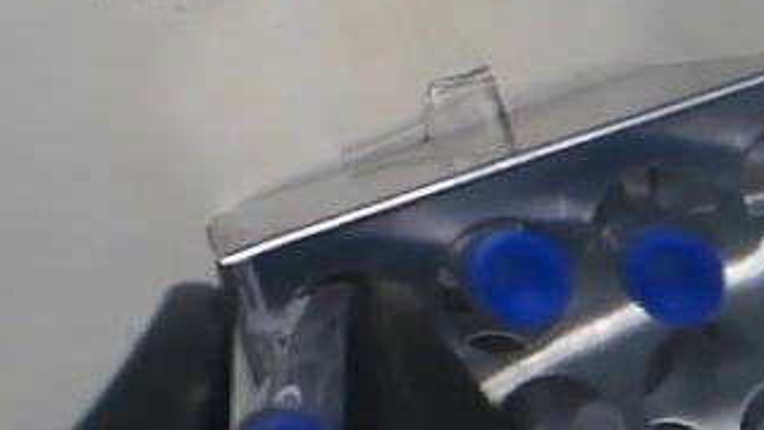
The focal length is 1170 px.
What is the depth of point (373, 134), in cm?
27.0
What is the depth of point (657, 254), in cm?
15.5
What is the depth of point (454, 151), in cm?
23.5
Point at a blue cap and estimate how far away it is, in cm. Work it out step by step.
Location: (521, 273)
Edges: (482, 234), (559, 311)
Size in the image = sqrt((559 - 482)^2 + (311 - 234)^2) = 109 px
Actual size: about 1.3 cm
Depth = focal length * actual size / size in the image = 1170 * 1.3 / 109 = 14.0 cm
